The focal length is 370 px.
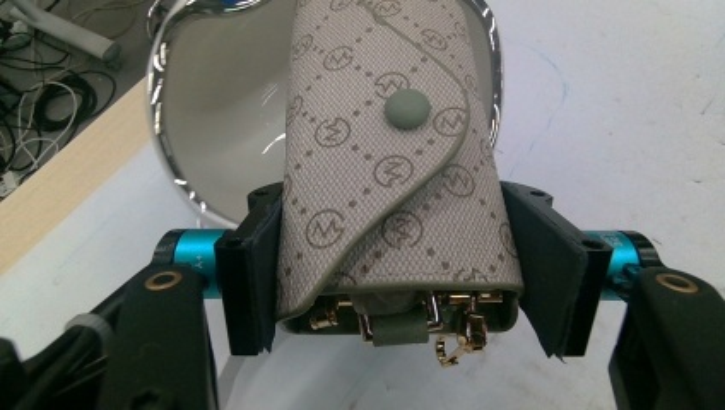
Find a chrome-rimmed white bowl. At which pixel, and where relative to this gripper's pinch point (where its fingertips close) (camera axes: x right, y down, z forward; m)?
[212, 128], offset (-0.071, -0.037, 0.038)

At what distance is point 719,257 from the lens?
0.586ft

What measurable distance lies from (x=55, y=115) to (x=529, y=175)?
143.0 cm

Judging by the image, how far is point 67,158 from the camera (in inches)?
10.77

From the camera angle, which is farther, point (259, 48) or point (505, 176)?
point (505, 176)

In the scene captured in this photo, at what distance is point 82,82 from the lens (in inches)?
46.65

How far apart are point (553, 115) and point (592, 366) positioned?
5.52 inches

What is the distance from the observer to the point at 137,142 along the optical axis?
0.264 metres

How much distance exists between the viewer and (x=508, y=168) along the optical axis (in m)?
0.211

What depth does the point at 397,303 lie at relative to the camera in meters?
0.075

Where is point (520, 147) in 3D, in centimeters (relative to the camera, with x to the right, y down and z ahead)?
(9.4, -3.3, 21.6)

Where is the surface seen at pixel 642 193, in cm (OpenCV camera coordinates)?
(15.0, -0.5, 19.6)

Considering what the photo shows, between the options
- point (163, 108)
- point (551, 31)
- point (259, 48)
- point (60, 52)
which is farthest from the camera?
point (60, 52)

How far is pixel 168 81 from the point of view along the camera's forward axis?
0.124 meters

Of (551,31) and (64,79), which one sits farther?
(64,79)

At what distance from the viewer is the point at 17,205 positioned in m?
0.261

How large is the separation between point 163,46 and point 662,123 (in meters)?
0.257

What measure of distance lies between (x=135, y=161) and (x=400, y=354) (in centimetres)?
20.5
